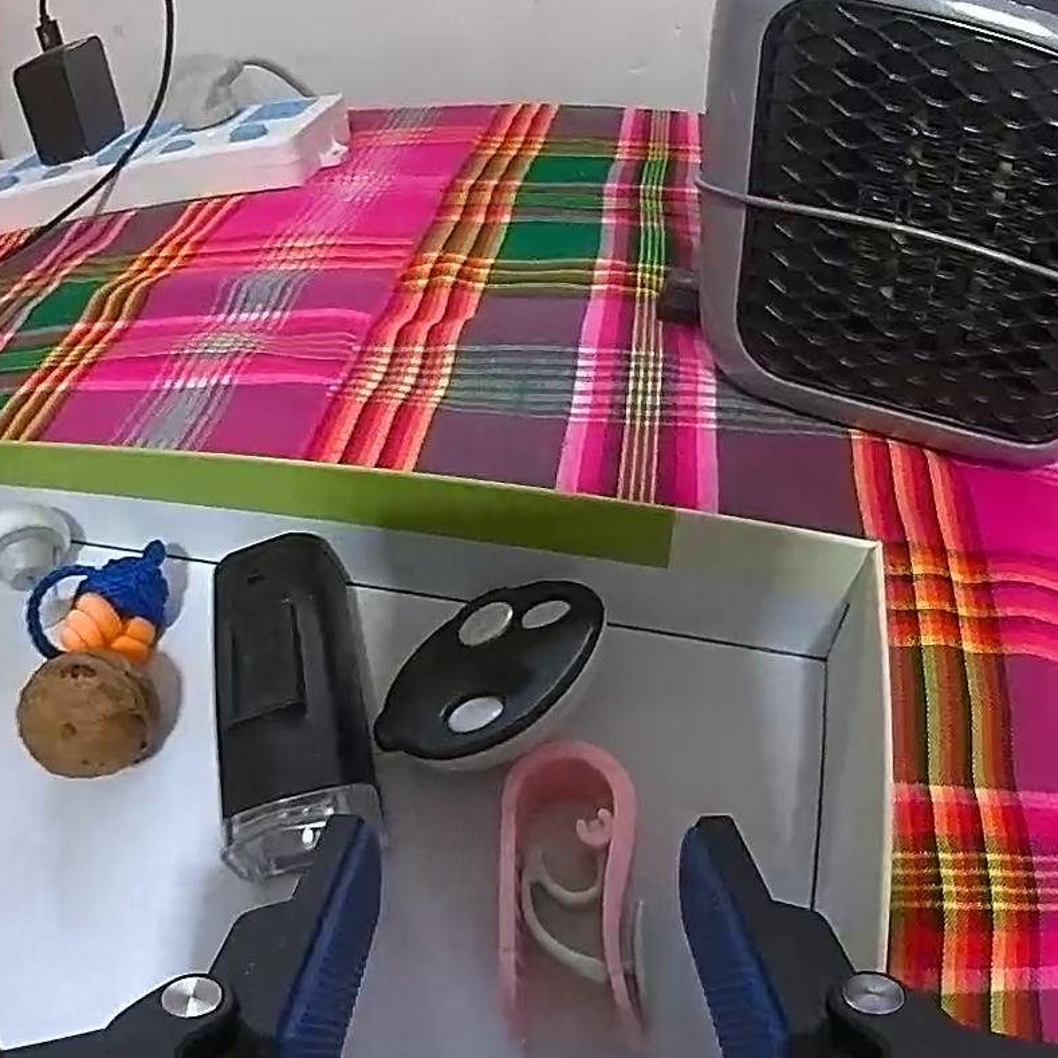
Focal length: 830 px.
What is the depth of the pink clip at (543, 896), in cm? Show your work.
Actual size ~ 2.0 cm
Edge pixels: (498, 898), (626, 894)
Apparent size = sqrt((626 - 498)**2 + (898 - 894)**2) = 128 px
Depth = focal length * actual size / apparent size = 830 * 2.0 / 128 = 13.0 cm
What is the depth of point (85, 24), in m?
0.41
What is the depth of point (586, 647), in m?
0.14
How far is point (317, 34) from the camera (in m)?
0.42
